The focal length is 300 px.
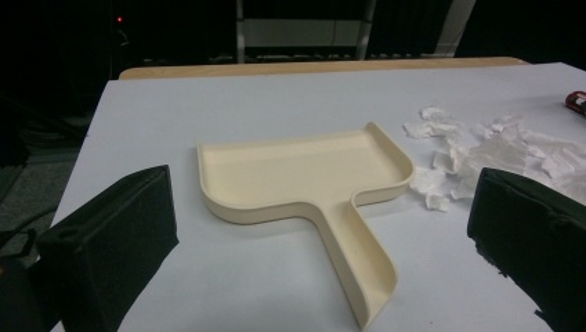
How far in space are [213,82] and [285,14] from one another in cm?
147.4

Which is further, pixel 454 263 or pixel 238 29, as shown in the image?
pixel 238 29

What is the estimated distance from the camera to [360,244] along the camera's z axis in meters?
0.199

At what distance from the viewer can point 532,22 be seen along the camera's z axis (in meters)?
1.087

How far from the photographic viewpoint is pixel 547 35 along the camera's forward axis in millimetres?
1043

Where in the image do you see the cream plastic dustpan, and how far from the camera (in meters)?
[311, 183], 0.248 meters

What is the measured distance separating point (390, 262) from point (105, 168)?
231 mm

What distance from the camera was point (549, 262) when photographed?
63 millimetres

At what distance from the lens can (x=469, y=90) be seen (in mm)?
441

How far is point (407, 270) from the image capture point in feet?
0.628

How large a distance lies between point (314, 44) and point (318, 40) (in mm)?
34

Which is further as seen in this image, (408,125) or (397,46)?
(397,46)

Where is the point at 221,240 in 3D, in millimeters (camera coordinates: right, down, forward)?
(-48, 49, 199)

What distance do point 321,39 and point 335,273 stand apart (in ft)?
5.974

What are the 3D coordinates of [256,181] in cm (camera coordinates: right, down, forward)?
(-3.0, 1.3, 24.5)

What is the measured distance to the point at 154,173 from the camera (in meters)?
0.077

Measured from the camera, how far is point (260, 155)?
0.896 feet

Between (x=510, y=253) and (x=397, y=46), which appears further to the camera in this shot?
(x=397, y=46)
